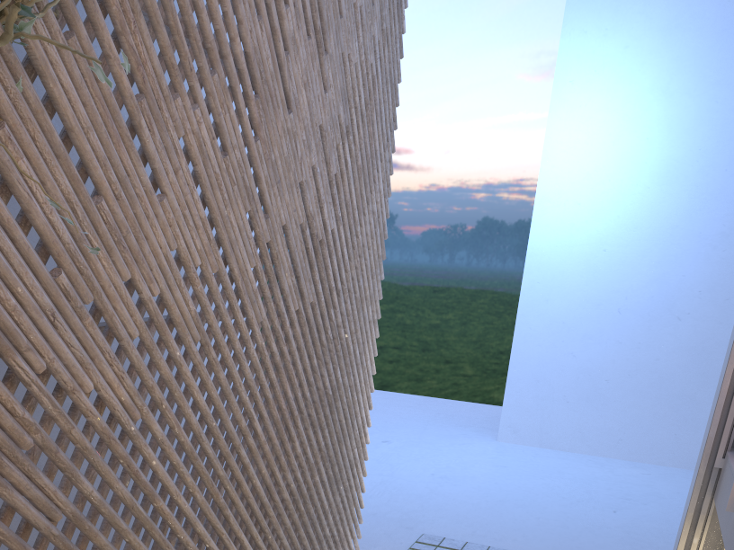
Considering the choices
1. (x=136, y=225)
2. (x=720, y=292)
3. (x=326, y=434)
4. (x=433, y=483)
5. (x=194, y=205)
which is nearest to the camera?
(x=136, y=225)

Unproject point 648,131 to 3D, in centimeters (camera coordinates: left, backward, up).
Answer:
(-277, -866, 127)

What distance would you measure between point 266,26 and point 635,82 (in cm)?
660

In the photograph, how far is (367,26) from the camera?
162 inches

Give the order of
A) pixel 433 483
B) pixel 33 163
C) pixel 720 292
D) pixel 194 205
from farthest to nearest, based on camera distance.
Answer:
pixel 720 292
pixel 433 483
pixel 194 205
pixel 33 163

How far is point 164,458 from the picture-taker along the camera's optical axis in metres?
2.30

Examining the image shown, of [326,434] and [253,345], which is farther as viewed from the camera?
[326,434]

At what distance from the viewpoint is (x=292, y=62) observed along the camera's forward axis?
10.3ft

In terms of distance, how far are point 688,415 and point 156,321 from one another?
24.8 ft

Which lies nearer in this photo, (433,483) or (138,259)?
(138,259)

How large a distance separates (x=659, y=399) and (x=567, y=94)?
3.24 metres

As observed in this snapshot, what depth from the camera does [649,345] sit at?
8531mm

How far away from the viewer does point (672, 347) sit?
845 centimetres

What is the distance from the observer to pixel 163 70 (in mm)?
2322

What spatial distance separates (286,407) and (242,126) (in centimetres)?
109

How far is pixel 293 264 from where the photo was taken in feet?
10.8

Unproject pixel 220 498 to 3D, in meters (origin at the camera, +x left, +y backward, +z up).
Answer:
(0.52, -2.57, -0.75)

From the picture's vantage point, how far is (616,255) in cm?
870

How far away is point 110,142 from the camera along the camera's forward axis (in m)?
1.94

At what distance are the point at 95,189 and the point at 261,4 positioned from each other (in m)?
1.14

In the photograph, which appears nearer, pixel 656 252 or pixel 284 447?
pixel 284 447

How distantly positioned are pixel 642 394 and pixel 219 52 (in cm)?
700

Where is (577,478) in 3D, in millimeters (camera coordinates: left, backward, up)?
(-2173, -7545, -1966)
